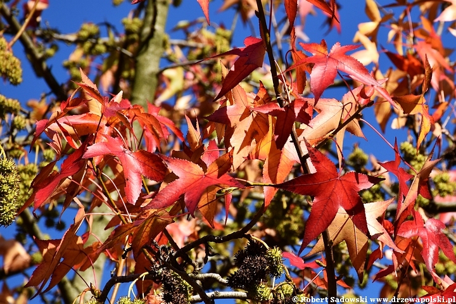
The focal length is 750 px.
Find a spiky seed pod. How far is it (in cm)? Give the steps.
Pixel: (249, 273)
Edge pixels: (231, 287), (266, 260)
Apparent size = √((266 - 231)² + (287 - 260)²) = 44 px
Actual size ≈ 3.5 cm
Depth = focal length · actual size / apparent size = 750 · 3.5 / 44 = 59.7 cm
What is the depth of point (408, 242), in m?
0.65
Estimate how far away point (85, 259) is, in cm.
69.3
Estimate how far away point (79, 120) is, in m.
0.65
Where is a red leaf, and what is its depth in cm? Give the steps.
Pixel: (330, 194)
Edge pixels: (308, 145), (367, 232)
Apparent size = √((367 - 308)² + (232 - 145)²) = 105 px
Actual size ≈ 7.6 cm
Depth = focal length · actual size / apparent size = 750 · 7.6 / 105 = 54.3 cm
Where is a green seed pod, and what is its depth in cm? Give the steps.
Pixel: (275, 261)
Edge pixels: (273, 247), (277, 277)
Apparent size = √((277 - 273)² + (277 - 247)²) = 30 px
Actual size ≈ 2.3 cm
Depth = focal length · actual size / apparent size = 750 · 2.3 / 30 = 57.5 cm
